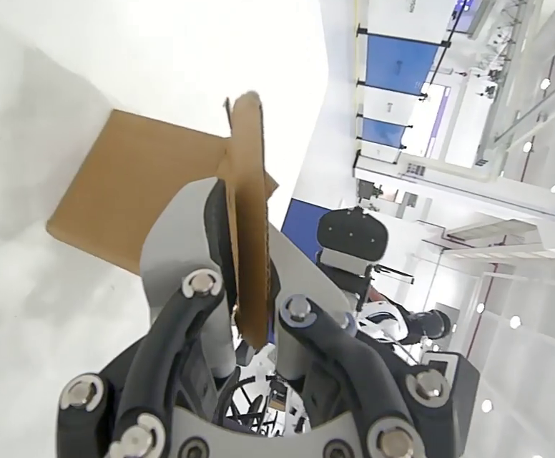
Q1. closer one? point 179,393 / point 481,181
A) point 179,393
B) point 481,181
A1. A

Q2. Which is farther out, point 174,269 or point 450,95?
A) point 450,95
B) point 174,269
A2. A

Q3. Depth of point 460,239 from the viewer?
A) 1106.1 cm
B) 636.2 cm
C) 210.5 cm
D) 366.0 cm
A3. B

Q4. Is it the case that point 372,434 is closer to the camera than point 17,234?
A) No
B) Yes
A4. B

